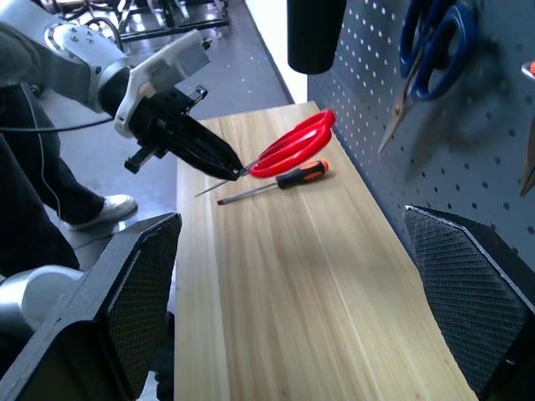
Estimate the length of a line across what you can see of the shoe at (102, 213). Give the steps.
True size: about 25.7 cm
Endpoints: (77, 230), (131, 196)
Apparent size = sqrt((131 - 77)^2 + (230 - 196)^2) = 64 px
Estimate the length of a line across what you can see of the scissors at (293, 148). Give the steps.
True size: about 8.7 cm
Endpoints: (256, 177), (335, 117)
Apparent size = sqrt((335 - 256)^2 + (177 - 117)^2) = 99 px
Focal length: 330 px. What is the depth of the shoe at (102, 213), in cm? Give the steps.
Depth = focal length * true size / apparent size = 330 * 25.7 / 64 = 132.5 cm
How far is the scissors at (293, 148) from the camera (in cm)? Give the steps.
Depth = focal length * true size / apparent size = 330 * 8.7 / 99 = 29.0 cm
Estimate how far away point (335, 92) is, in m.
0.567
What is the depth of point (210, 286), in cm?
40.4
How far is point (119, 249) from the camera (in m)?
0.072
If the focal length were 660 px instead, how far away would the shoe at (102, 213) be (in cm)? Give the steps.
Depth = focal length * true size / apparent size = 660 * 25.7 / 64 = 265.0 cm
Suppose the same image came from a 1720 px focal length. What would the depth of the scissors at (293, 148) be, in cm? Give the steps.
Depth = focal length * true size / apparent size = 1720 * 8.7 / 99 = 151.2 cm
